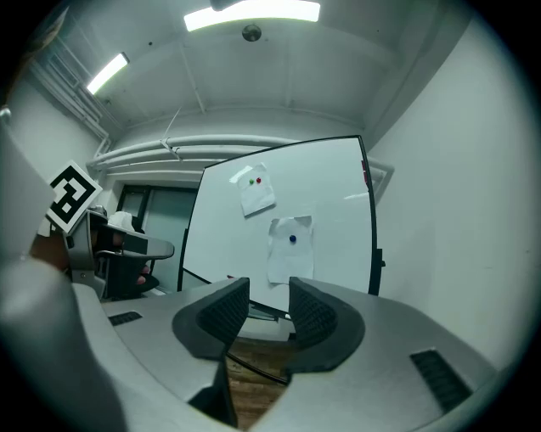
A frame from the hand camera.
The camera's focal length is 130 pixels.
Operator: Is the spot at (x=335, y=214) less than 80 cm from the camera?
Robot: yes
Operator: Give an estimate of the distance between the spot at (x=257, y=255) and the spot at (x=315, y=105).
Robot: Approximately 241.2 cm.
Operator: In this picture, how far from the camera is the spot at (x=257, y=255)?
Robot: Close to 62.0 cm.
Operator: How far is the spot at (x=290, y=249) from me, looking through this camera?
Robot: Estimated at 56.0 cm.
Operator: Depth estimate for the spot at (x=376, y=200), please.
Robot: 134.8 cm or so.
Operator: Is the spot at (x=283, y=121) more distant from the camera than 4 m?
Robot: no
